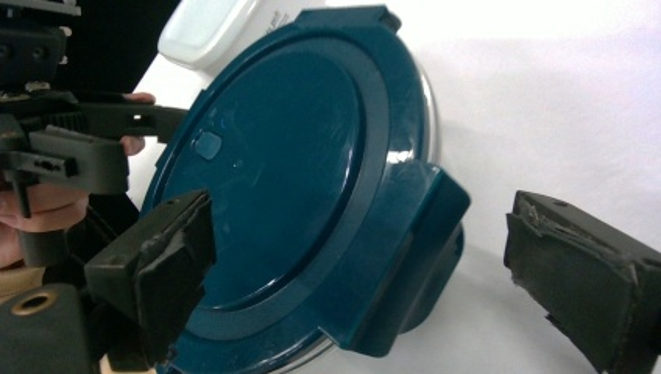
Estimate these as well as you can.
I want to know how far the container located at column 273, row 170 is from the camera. Approximately 12.0cm.
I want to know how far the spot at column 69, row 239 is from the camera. Approximately 22.7cm.
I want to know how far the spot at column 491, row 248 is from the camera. Approximately 13.4cm.
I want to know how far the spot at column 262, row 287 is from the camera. Approximately 10.1cm.
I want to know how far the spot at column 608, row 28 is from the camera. Approximately 13.8cm.
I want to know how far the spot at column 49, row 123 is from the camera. Approximately 17.7cm.
